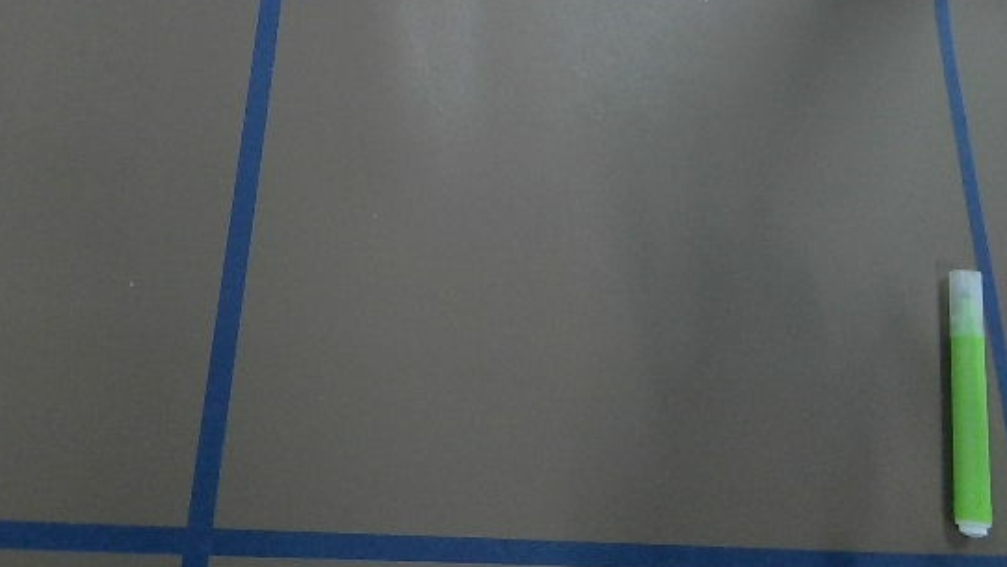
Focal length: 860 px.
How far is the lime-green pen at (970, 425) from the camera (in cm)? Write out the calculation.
Actual size ≈ 13.5 cm
Edge pixels: (967, 272), (973, 535)
Size in pixels = sqrt((973 - 967)^2 + (535 - 272)^2) = 263 px
Depth = focal length * actual size / size in pixels = 860 * 13.5 / 263 = 44.1 cm
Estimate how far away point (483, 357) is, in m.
0.391
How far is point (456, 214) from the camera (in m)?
0.410
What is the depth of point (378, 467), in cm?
36.4
